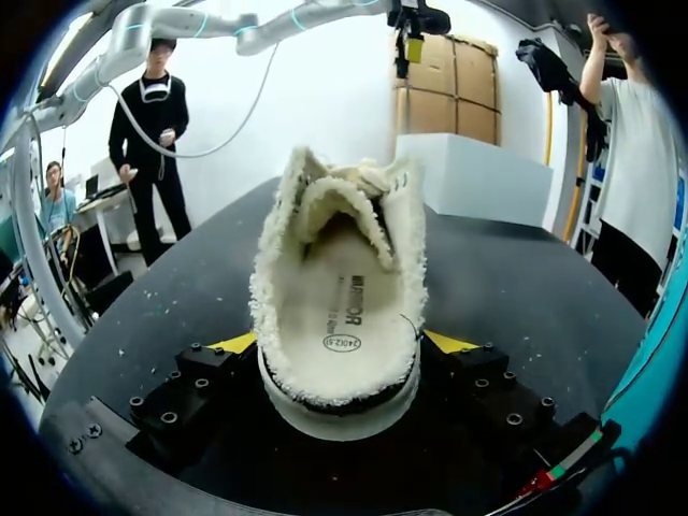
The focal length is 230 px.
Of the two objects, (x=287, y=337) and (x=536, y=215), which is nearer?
(x=287, y=337)

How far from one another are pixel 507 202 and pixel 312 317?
431 mm

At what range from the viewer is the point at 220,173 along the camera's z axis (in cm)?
147.3

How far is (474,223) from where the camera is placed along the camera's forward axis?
34.1 centimetres

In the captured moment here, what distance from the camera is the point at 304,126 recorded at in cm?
134.3

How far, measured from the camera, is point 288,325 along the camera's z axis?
0.105 meters

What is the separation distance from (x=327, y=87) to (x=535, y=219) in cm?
144.2

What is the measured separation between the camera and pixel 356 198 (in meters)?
0.131

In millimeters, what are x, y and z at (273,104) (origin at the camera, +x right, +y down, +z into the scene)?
(-478, -1025, 1261)

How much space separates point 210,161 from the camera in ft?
4.659

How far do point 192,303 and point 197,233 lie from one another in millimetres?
163

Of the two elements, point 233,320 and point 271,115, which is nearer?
point 233,320

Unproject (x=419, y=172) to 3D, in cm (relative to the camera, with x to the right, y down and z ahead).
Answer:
(4.3, -4.6, 11.8)

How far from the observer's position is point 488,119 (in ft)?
3.773

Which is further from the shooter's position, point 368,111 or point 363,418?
point 368,111

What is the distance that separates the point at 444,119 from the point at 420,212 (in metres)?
1.492

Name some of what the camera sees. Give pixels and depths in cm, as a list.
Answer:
- insole [339, 302]: 12.7 cm
- tongue [339, 198]: 13.6 cm

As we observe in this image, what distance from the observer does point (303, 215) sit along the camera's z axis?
0.133 meters
